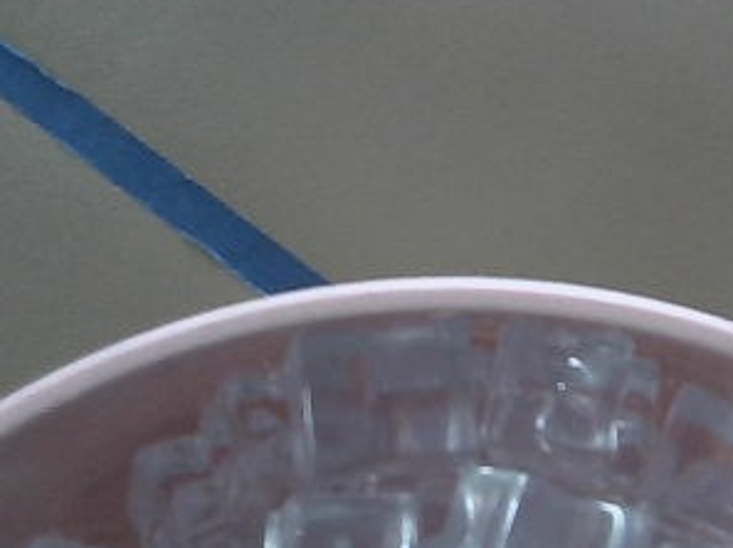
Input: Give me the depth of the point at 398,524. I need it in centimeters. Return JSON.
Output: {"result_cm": 16.6}
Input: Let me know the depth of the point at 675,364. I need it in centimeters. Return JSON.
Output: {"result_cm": 15.8}
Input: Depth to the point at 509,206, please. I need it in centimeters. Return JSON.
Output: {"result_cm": 22.3}
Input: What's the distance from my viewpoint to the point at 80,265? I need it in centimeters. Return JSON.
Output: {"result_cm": 23.3}
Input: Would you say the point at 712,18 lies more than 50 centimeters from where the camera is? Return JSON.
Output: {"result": false}
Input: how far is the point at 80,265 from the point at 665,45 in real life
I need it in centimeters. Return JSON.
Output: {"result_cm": 12.3}
